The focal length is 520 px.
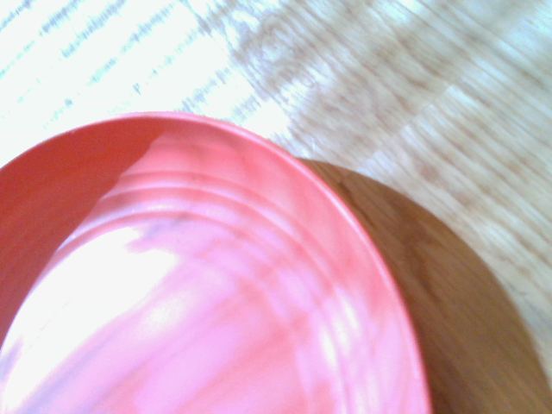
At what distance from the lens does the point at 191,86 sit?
194 mm

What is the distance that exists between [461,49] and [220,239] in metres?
0.097

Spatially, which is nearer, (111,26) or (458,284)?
(458,284)

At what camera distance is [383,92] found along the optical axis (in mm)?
168

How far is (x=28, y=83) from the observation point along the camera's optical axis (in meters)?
0.221

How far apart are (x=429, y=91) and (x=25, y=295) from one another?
0.157 metres

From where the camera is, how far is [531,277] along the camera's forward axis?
145 millimetres

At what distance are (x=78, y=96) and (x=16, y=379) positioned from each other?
10.9 cm

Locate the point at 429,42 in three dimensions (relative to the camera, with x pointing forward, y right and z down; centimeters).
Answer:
(16.6, 4.8, -5.0)

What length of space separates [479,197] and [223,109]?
0.091 m

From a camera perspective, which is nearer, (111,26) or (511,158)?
(511,158)

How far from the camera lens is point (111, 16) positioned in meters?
0.212

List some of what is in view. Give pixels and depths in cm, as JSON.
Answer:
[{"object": "plate", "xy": [197, 294], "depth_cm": 17.2}]

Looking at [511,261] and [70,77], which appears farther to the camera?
[70,77]

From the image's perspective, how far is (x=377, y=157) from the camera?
0.542 ft

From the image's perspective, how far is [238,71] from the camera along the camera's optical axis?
7.39 inches

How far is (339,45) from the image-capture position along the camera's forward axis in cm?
17.6

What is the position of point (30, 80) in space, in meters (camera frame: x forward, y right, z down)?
(0.221, -0.103, -0.051)
